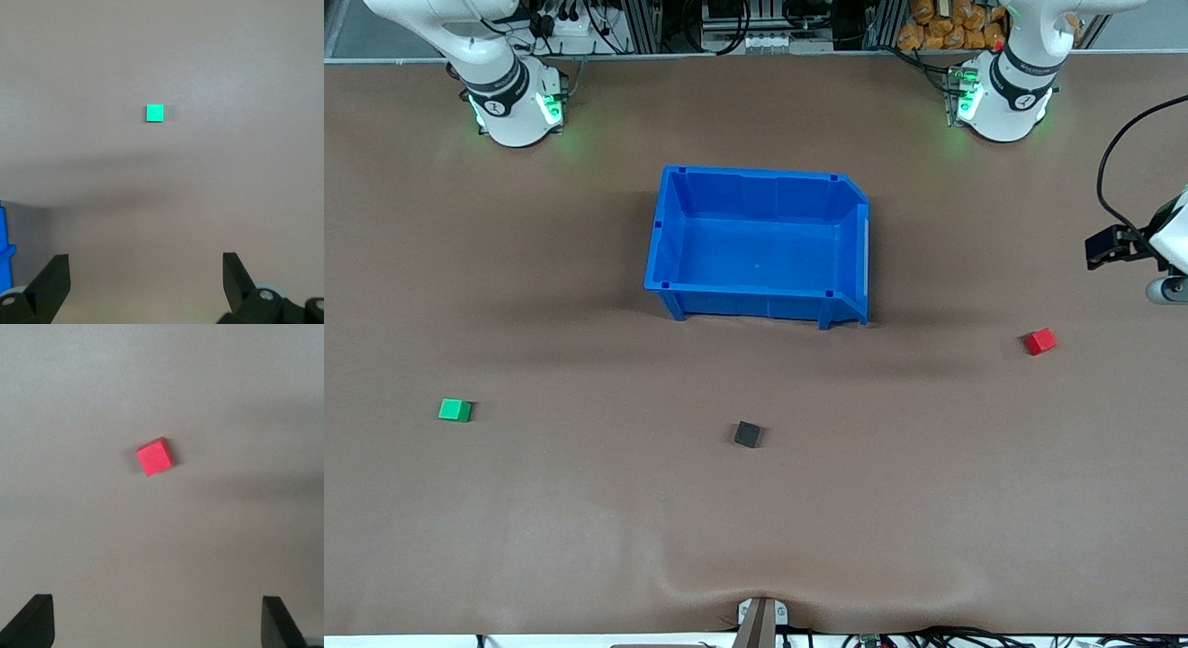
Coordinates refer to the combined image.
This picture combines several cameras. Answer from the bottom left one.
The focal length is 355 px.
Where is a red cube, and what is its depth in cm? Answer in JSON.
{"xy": [155, 455], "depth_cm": 43.4}
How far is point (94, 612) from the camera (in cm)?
54.1
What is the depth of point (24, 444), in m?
0.47
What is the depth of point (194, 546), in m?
0.50
